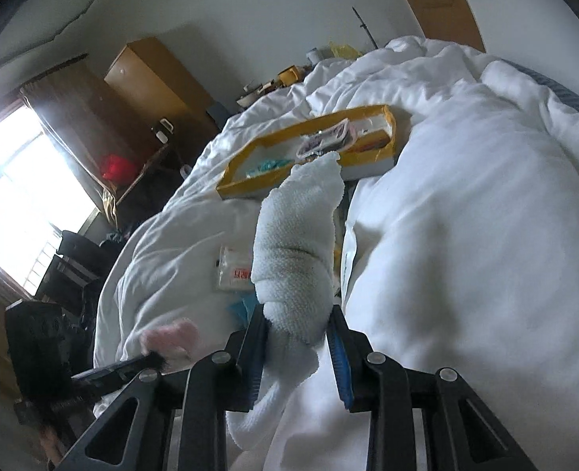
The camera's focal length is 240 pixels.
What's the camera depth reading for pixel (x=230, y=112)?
2453 mm
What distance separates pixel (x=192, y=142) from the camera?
2145 mm
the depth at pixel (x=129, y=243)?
377 mm
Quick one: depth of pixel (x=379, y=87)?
428 mm
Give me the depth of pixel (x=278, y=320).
102 mm
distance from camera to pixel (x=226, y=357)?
77 mm
